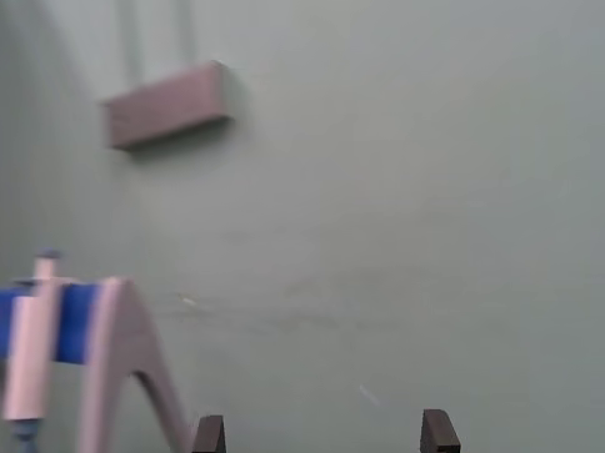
[request] Verify: the spot at <283, 115> has smaller depth from the camera than the spot at <430, 262>.
[reply] No.
[request] Work out how far the spot at <393, 112> is from the spot at <283, 115>. I need it in cm. Just the number.
[reply] 17.3
[request] What's the camera's distance to the spot at <455, 204> in cm? Just the number.
[reply] 62.7
[request] Depth of the spot at <393, 112> from the viewer in cm? Just the number.
[reply] 66.4
[request] Of the spot at <60, 212> and the spot at <364, 147>, is the latter farther from the camera?
[reply] No.
[request] If you measured straight from the spot at <364, 147> to the spot at <405, 55> with a ruler, what would you get in cm? Just the number.
[reply] 12.8
[request] How far does the spot at <405, 55> lie from the point of view of this shot in cm? Just the number.
[reply] 65.2
